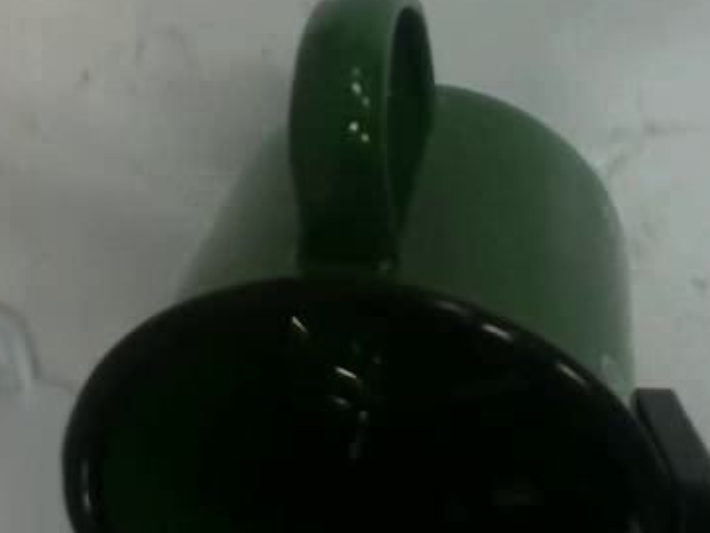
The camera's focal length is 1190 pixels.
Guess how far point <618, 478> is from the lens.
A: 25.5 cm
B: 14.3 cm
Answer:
B
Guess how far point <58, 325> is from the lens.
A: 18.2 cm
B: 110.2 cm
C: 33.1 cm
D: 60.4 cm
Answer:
C
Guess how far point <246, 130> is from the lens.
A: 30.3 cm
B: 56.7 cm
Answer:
A
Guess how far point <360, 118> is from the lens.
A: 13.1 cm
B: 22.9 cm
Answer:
A
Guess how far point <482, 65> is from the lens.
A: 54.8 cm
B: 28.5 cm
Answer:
B
